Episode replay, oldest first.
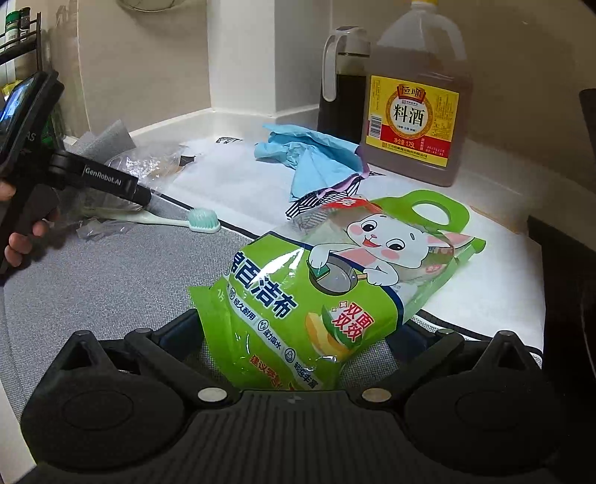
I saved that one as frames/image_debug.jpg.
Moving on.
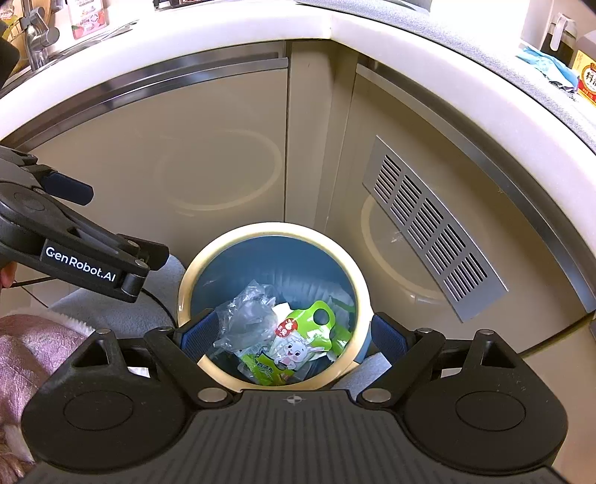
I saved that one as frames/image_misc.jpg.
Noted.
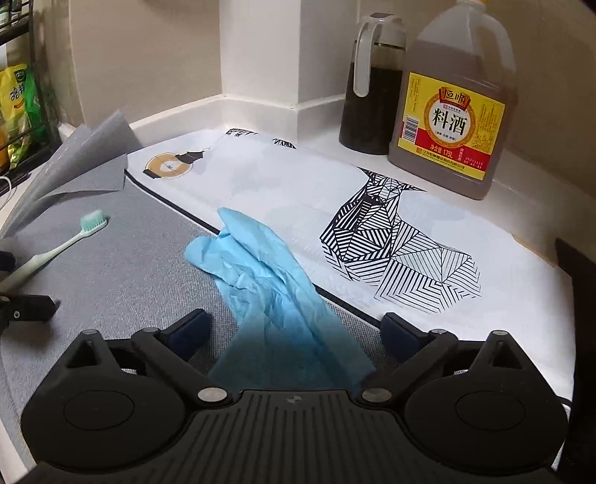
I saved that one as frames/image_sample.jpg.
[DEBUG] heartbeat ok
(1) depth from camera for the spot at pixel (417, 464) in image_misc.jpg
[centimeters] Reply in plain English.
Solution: The estimated depth of the spot at pixel (417, 464) in image_misc.jpg from the camera is 3.4 centimeters.
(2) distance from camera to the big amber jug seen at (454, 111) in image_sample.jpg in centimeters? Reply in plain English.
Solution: From the lens, the big amber jug seen at (454, 111) in image_sample.jpg is about 23.6 centimeters away.
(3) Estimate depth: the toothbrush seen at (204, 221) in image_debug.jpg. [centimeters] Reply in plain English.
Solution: The depth of the toothbrush seen at (204, 221) in image_debug.jpg is 22.1 centimeters.
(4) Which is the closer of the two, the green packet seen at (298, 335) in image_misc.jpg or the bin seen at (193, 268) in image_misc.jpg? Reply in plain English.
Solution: Of the green packet seen at (298, 335) in image_misc.jpg and the bin seen at (193, 268) in image_misc.jpg, nearest the camera position is the bin.
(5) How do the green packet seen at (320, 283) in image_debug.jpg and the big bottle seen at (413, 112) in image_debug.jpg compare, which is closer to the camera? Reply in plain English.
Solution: Looking at the green packet seen at (320, 283) in image_debug.jpg and the big bottle seen at (413, 112) in image_debug.jpg, what sits nearer the lens is the green packet.
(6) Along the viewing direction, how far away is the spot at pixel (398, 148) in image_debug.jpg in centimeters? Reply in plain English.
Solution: From the lens, the spot at pixel (398, 148) in image_debug.jpg is about 32.1 centimeters away.
